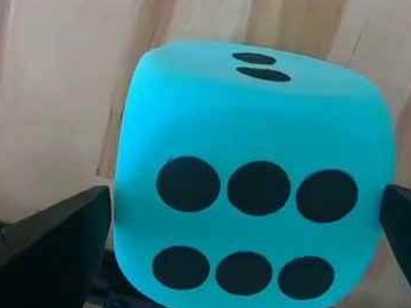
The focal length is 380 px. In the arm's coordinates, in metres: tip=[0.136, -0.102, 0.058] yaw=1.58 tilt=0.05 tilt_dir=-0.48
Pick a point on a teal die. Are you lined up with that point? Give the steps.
Teal die: at (251, 182)
Spot straight below the gripper: (248, 198)
Offset right in the picture ≈ 0.000 m
Offset up in the picture ≈ 0.010 m
Picture right, in the arm's axes = (cos(yaw), sin(yaw)) = (cos(1.58), sin(1.58)) = (-0.009, 1.000)
Picture up, in the arm's axes = (-sin(yaw), cos(yaw)) = (-1.000, -0.009)
Move = offset right × picture right + offset up × picture up = 0.000 × (-0.009, 1.000) + 0.010 × (-1.000, -0.009) = (-0.010, 0.000) m
Target = tip + move = (0.136, -0.102) + (-0.010, 0.000) = (0.126, -0.102) m
Length of the move = √((-0.010)² + 0.000²) = 0.010 m
Lined up (within 0.02 m)? 0.010 < 0.02, so yes
